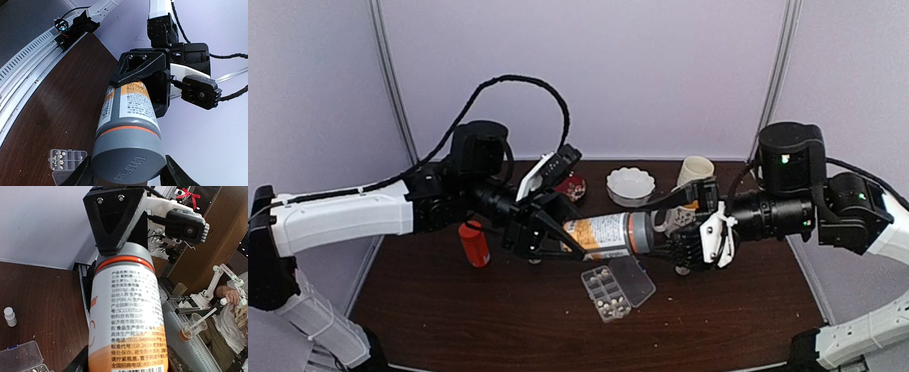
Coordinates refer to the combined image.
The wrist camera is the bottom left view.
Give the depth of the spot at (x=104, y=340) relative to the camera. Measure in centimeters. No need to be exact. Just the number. 6
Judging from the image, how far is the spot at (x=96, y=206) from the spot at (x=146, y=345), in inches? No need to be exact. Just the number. 5
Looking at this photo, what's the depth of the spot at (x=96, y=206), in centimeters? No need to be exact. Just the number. 12
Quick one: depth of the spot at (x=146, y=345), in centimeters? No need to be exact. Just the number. 6
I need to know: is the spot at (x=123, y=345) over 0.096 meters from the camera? No.
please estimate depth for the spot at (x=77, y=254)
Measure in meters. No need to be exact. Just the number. 0.67
